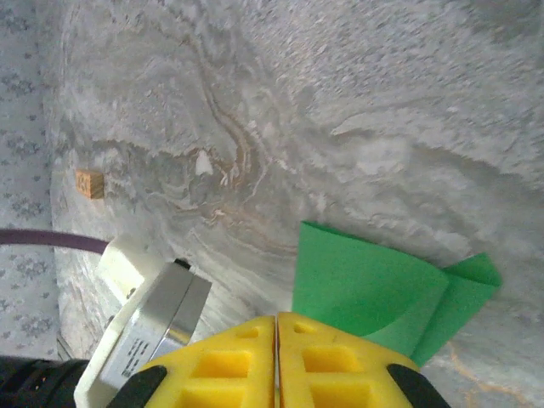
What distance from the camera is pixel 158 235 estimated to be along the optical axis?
0.29 meters

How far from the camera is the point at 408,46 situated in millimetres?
125

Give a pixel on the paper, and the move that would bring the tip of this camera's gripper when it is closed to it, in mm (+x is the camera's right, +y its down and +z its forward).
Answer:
[361,289], offset (37, 1, 50)

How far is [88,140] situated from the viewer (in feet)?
1.37

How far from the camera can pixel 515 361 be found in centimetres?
10.8

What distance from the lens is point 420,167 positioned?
0.411 feet

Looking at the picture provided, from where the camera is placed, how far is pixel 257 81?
18.6 cm

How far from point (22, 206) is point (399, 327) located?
0.71 metres

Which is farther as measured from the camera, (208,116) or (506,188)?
(208,116)

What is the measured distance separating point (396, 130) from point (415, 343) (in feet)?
0.27

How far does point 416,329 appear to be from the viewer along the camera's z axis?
0.13 meters

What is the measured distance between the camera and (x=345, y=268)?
0.15 metres

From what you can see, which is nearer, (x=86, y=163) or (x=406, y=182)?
(x=406, y=182)

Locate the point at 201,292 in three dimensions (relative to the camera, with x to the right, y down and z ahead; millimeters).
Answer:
(-32, 39, 145)

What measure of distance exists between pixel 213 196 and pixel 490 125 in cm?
16.4

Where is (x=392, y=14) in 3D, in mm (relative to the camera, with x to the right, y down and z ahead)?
(46, -74, 128)

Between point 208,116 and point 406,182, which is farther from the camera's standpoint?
point 208,116

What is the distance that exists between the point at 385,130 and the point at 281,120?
60mm
